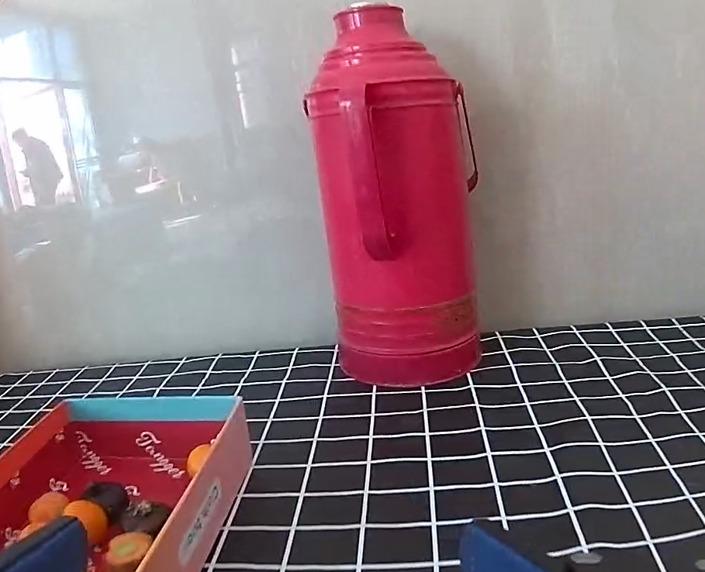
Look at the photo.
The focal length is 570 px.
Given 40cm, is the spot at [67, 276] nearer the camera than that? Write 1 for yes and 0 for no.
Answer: 0
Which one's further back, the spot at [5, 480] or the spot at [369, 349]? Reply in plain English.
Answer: In this photo, of the spot at [5, 480] and the spot at [369, 349], the more distant one is the spot at [369, 349].
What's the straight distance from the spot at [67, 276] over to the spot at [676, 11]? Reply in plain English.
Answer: Straight-line distance, the spot at [67, 276] to the spot at [676, 11]: 83.1cm.
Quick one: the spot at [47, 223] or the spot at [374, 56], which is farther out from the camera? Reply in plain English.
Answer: Checking the spot at [374, 56] against the spot at [47, 223], the farther from the camera turns out to be the spot at [47, 223].
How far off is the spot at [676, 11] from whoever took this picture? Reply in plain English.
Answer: The scene depth at the spot at [676, 11] is 56.0cm.
